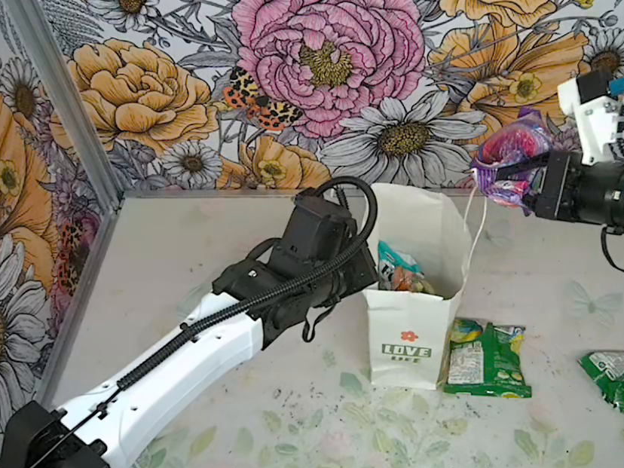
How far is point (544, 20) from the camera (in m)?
0.986
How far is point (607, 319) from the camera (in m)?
1.042
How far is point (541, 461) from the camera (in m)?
0.878
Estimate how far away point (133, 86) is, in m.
1.070
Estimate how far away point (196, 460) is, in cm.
87.9
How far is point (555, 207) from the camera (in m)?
0.532
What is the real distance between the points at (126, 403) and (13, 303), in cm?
61.0
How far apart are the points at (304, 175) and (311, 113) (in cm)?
16.7
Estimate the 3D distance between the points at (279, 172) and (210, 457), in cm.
60.4
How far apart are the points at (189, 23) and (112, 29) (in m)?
0.134
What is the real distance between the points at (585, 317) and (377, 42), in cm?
62.0
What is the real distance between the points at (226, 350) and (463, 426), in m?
0.517
